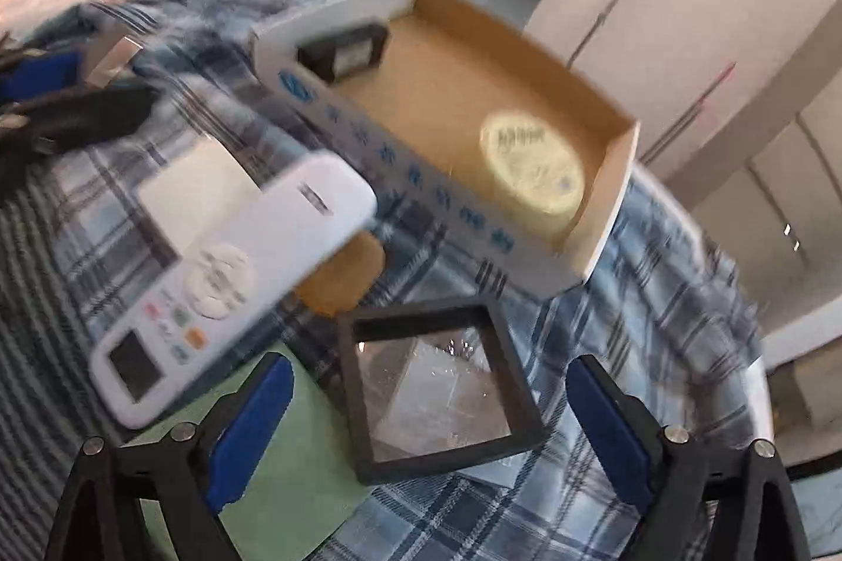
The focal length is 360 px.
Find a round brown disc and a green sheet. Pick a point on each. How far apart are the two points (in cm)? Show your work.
Round brown disc: at (340, 276), depth ≈ 15.0 cm
Green sheet: at (287, 470), depth ≈ 10.8 cm
Difference across the image ≈ 7.1 cm
Depth difference = 15.0 - 10.8 = 4.2 cm
Straight-line distance = sqrt(difference across the image^2 + depth difference^2) = sqrt(7.1^2 + 4.2^2) = 8.2 cm
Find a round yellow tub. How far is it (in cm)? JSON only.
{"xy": [531, 170], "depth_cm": 17.3}
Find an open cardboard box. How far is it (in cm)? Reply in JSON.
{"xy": [605, 211], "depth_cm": 20.2}
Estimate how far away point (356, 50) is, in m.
0.209
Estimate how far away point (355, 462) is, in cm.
10.8
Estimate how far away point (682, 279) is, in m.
0.232
